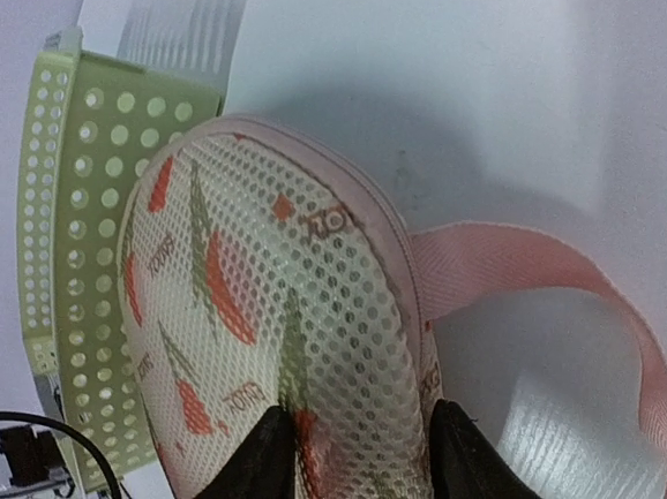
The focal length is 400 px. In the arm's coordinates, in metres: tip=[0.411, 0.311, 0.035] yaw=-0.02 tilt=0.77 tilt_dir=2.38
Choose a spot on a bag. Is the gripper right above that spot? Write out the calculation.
Bag: at (278, 285)
Spot straight below the gripper: (363, 421)
Offset right in the image ≈ -0.007 m
Offset up in the image ≈ 0.038 m
Image right, in the arm's axes = (cos(yaw), sin(yaw)) = (cos(-0.02), sin(-0.02)) = (1.000, -0.020)
Image up, in the arm's axes = (-sin(yaw), cos(yaw)) = (0.020, 1.000)
Move = offset right × image right + offset up × image up = -0.007 × (1.000, -0.020) + 0.038 × (0.020, 1.000) = (-0.006, 0.038) m
Goal = tip + move = (0.411, 0.311) + (-0.006, 0.038) = (0.405, 0.349) m
Distance to move = √((-0.006)² + 0.038²) = 0.038 m
Lined up (within 0.02 m)? 0.038 ≥ 0.02, so no
